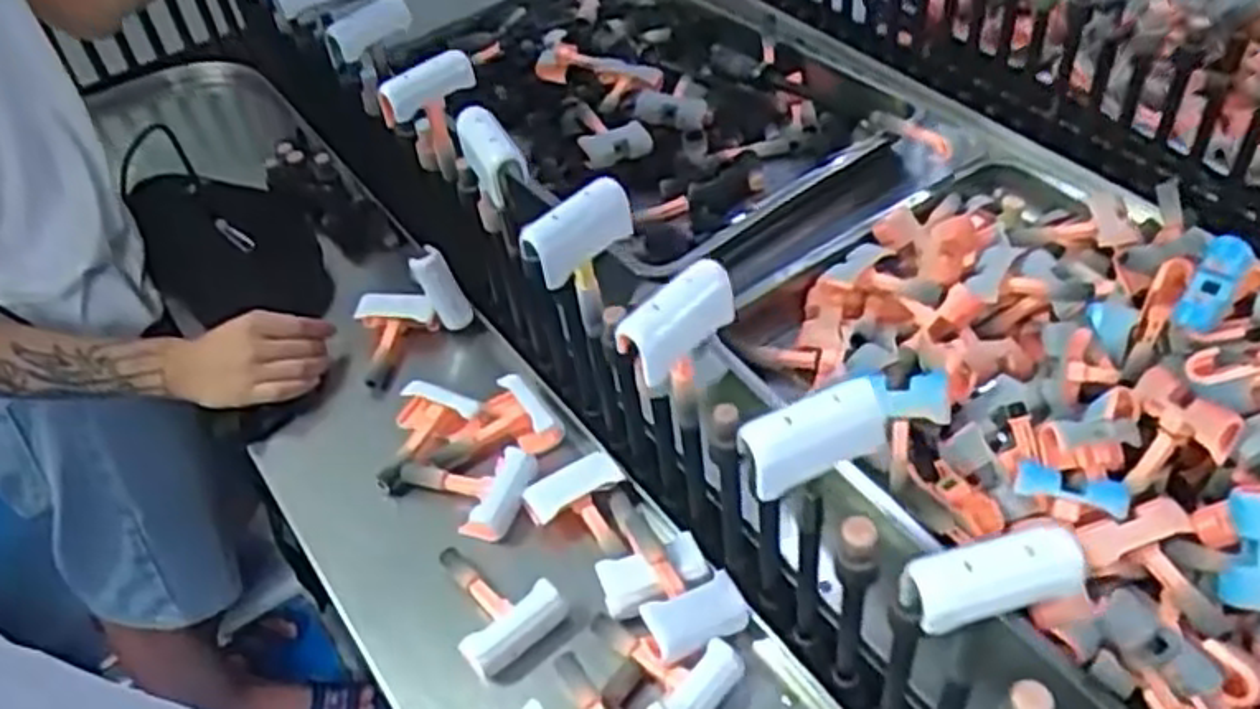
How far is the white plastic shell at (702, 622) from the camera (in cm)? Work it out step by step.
Edge pixels: (652, 636), (741, 593)
True size ≈ 6.8 cm
Apparent size = √((741 − 652)² + (636 − 593)²) = 99 px
Focal length ≈ 1000 px
Depth = focal length × true size / apparent size = 1000 × 6.8 / 99 = 68.7 cm
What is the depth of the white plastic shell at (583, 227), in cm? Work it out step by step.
Edge pixels: (525, 259), (622, 186)
True size ≈ 7.9 cm
Apparent size = √((622 − 525)² + (259 − 186)²) = 121 px
Depth = focal length × true size / apparent size = 1000 × 7.9 / 121 = 65.3 cm
